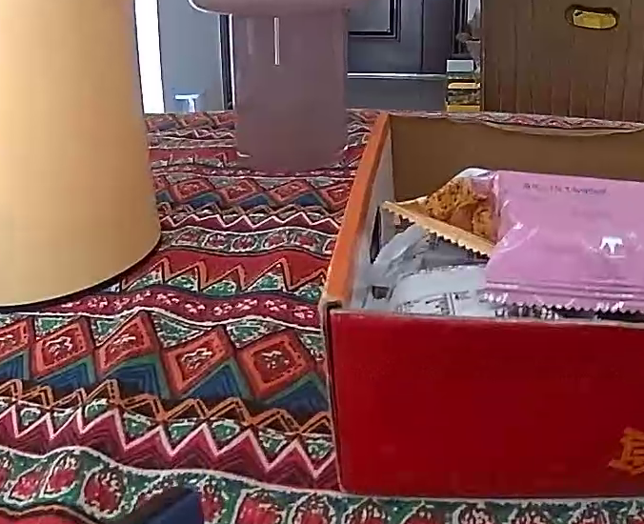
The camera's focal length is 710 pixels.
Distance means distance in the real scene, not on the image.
Query: How much distance lies between the point at (49,412) and the point at (354,331), point to point? A rough figure will do. Reply in plain English.
Result: Measured point to point, the point at (49,412) and the point at (354,331) are 15 cm apart.
Query: How much distance lies between the point at (376,62) and the point at (534,522), point to point? A rough figure will do. Reply in plain English.
Result: Measured point to point, the point at (376,62) and the point at (534,522) are 472 cm apart.
Query: How much distance lies between the point at (117,467) and the point at (302,104), point to point? A rough figure will do. Reply in plain English.
Result: Measured point to point, the point at (117,467) and the point at (302,104) are 34 cm apart.
Query: Compute the depth of the point at (302,104) in camera coordinates. A rough figure will do. Reply in plain English.
Result: Along the camera's viewing axis, the point at (302,104) is 52 cm out.
Query: At what distance from the camera does the point at (555,47) appear? A rough figure will do. Reply in plain English.
Result: The photo places the point at (555,47) at a depth of 114 cm.
Query: Hey, which is nearer the camera, the point at (117,467) or the point at (354,331)? Reply in plain English.
Result: In this photo, of the point at (117,467) and the point at (354,331), the one closer to the camera is the point at (354,331).
Query: Does the camera see the point at (376,62) from a shorter distance than the point at (49,412)? Answer yes or no.
Result: no
